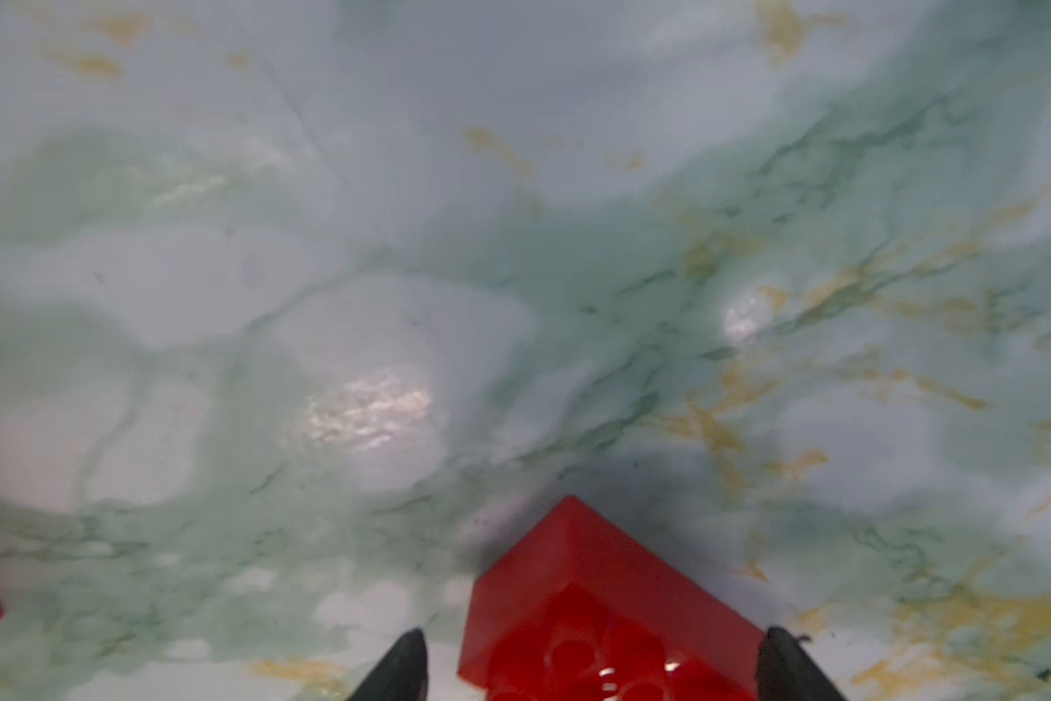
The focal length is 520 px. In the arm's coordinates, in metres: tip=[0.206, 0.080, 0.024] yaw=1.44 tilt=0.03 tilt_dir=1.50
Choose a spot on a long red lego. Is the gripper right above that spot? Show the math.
Long red lego: at (603, 648)
Spot straight below the gripper: (580, 660)
Offset right in the picture ≈ 0.003 m
Offset up in the picture ≈ 0.007 m
Picture right, in the arm's axes = (cos(yaw), sin(yaw)) = (cos(1.44), sin(1.44)) = (0.130, 0.991)
Picture up, in the arm's axes = (-sin(yaw), cos(yaw)) = (-0.991, 0.130)
Move = offset right * picture right + offset up * picture up = 0.003 * (0.130, 0.991) + 0.007 * (-0.991, 0.130) = (-0.007, 0.004) m
Target = tip + move = (0.206, 0.080) + (-0.007, 0.004) = (0.199, 0.084) m
Length of the move = sqrt((-0.007)^2 + 0.004^2) = 0.008 m
Lined up (within 0.02 m)? 0.008 < 0.02, so yes
